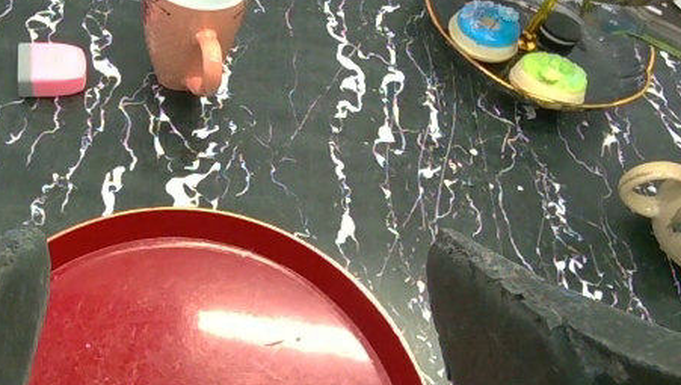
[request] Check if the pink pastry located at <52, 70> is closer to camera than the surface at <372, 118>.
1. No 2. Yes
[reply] 2
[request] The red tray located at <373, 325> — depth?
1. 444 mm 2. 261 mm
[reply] 1
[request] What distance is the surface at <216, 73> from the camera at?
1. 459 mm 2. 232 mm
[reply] 1
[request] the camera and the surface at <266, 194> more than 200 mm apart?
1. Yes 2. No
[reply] 1
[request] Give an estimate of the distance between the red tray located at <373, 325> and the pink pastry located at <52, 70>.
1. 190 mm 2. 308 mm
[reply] 2
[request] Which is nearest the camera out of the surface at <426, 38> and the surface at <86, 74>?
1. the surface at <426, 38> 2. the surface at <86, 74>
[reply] 2
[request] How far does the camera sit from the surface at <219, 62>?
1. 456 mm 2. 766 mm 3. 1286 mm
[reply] 1
